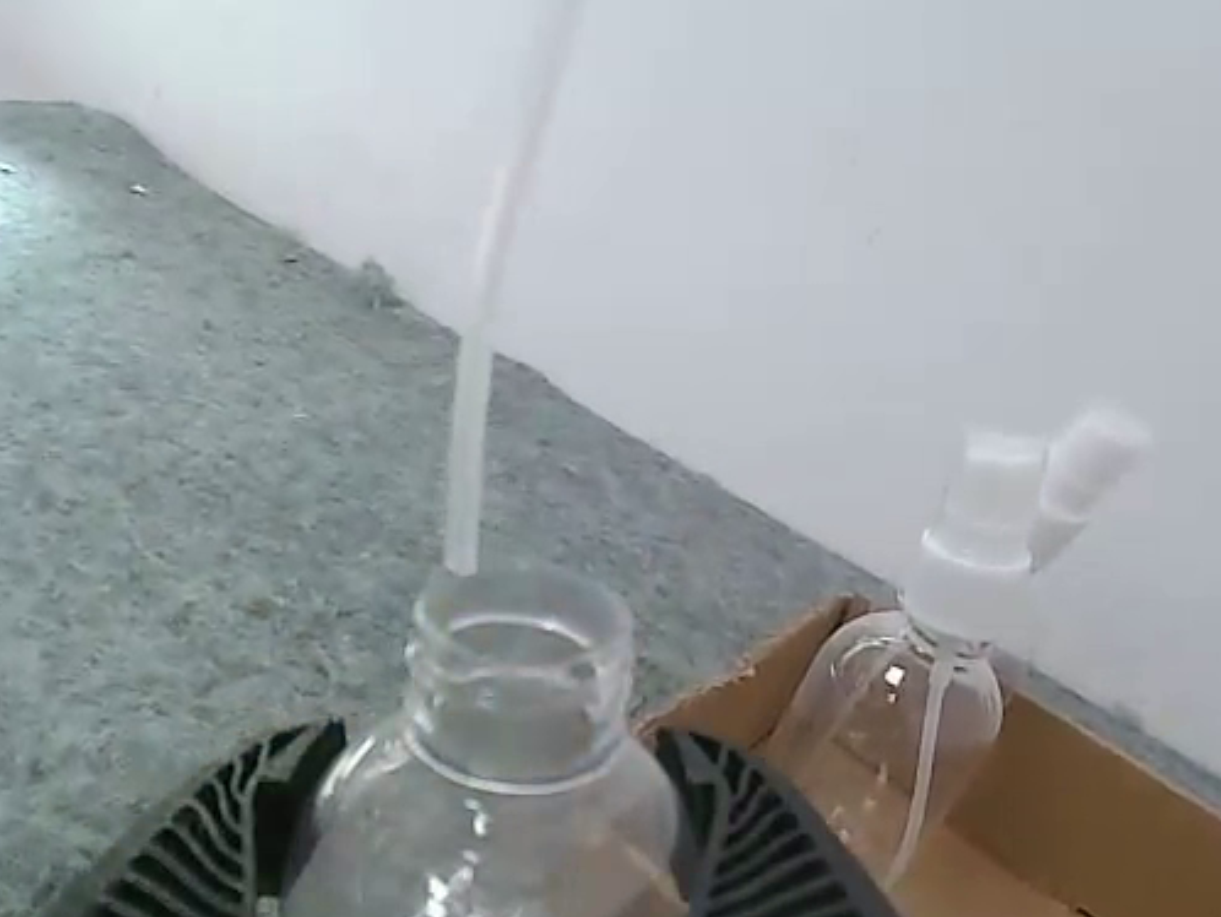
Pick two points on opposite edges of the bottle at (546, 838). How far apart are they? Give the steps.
Physical span ≈ 3.7 cm
Edge pixels: (315, 838), (677, 838)
Span in the image = 677 - 315 = 362 px
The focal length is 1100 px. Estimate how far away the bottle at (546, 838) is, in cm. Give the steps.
Depth = focal length · physical span / span in the image = 1100 · 3.7 / 362 = 11.2 cm
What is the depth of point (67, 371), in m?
0.440
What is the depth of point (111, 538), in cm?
36.0
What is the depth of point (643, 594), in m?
0.429
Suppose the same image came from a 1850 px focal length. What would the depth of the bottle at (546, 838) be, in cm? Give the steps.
Depth = focal length · physical span / span in the image = 1850 · 3.7 / 362 = 18.9 cm
